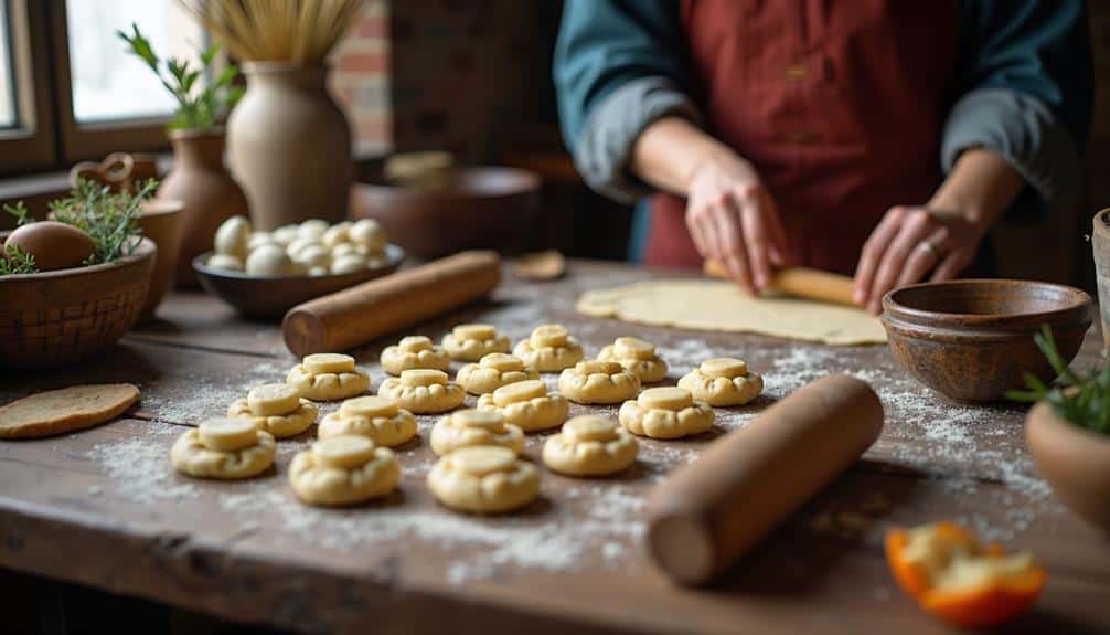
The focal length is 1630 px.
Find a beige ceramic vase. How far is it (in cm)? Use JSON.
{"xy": [290, 145], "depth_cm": 176.8}
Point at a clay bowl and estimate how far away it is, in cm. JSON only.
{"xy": [283, 286], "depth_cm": 155.8}
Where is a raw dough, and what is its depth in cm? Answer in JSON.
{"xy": [733, 310], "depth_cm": 161.7}
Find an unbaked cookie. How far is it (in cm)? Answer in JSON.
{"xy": [343, 471], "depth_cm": 113.8}
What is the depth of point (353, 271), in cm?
159.4
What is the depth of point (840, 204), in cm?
181.3
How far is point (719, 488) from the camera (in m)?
1.057
